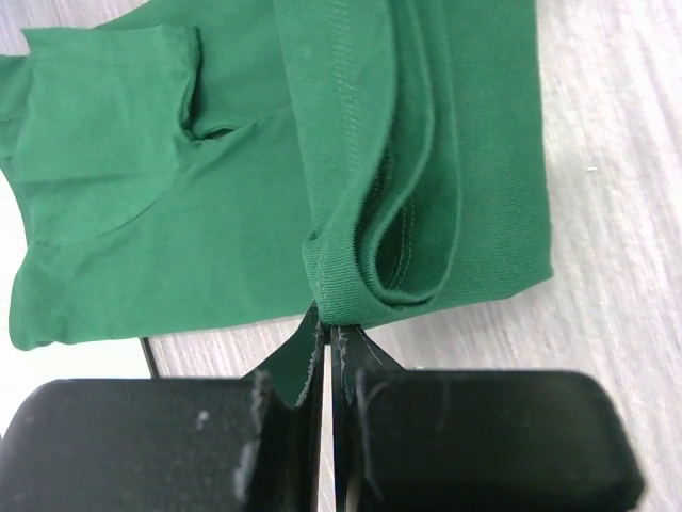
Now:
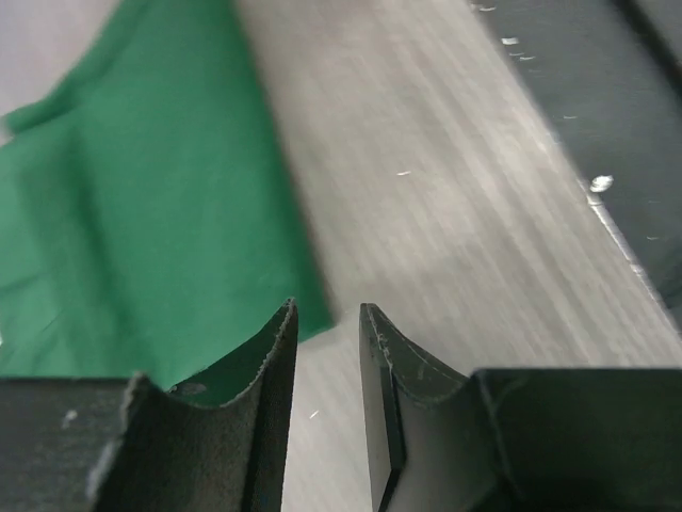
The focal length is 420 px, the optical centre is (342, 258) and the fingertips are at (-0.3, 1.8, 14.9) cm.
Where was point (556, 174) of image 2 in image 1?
out of view
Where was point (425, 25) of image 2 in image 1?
[665, 37]
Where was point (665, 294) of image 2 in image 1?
out of view
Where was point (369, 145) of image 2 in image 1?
[565, 134]
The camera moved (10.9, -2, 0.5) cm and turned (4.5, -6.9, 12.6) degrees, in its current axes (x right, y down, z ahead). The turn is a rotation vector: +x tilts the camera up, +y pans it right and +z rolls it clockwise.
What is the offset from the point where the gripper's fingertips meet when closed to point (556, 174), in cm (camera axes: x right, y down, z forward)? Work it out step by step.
In image 1: out of view, so can't triangulate
Depth by eye ≈ 15.7 cm
Right of the camera = (x - centre x) · depth / focal length = (556 - 342) · 15.7 / 420 = 8.0 cm
Down from the camera = (y - centre y) · depth / focal length = (174 - 258) · 15.7 / 420 = -3.1 cm
From the fingertips = (right, down, depth) - fingertips = (8.0, -3.1, 15.7) - (-0.3, 1.8, 14.9) = (8.3, -4.9, 0.8) cm
Is that point where the fingertips would close? no
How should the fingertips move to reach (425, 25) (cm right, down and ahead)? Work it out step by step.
In image 1: (665, 37)
Lens distortion: small
Without the rotation = (665, 37) rotated by (-4.5, 6.9, -12.6) degrees = (677, -15)
Shift in x = 677 - 425 = 252 px
Pixels from centre = 677 - 342 = 335 px
Depth = (focal length · move right - pixels from centre · move ahead) / shift = (420 · 10.9 - 335 · 0.5) / 252 = (4578 - 167.5) / 252 = 4410.5 / 252 = 17.5 cm
Right of the camera = (x - centre x) · depth / focal length = (425 - 342) · 17.5 / 420 = 3.5 cm
Down from the camera = (y - centre y) · depth / focal length = (25 - 258) · 17.5 / 420 = -9.7 cm
From the fingertips = (right, down, depth) - fingertips = (3.5, -9.7, 17.5) - (-0.3, 1.8, 14.9) = (3.8, -11.5, 2.6) cm
Is that point where the fingertips would close? no
